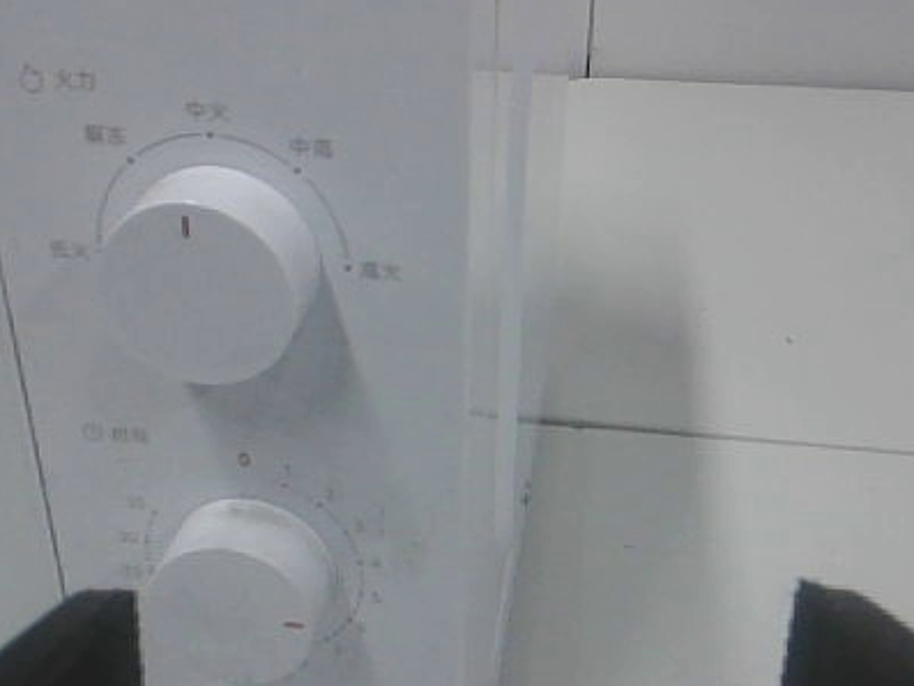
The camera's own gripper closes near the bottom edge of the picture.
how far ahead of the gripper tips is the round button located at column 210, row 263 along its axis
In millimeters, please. 95
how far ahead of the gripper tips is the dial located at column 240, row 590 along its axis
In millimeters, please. 105
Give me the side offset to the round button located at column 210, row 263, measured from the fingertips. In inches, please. 1.6 to the left
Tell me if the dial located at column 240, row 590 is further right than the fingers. no
